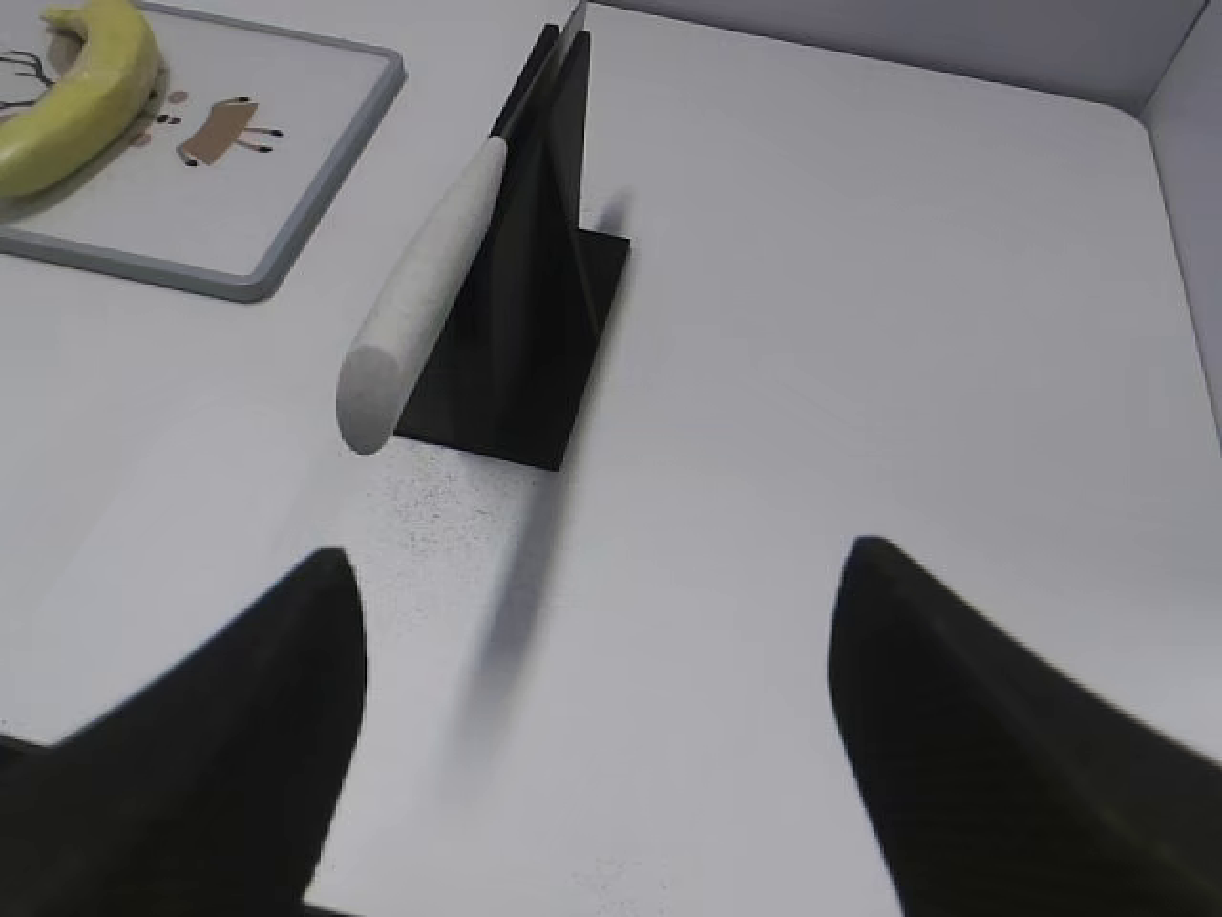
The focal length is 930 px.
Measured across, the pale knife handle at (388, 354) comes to 2.0 cm.
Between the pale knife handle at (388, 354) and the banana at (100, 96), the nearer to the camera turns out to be the pale knife handle.
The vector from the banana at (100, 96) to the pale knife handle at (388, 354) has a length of 34.6 cm.
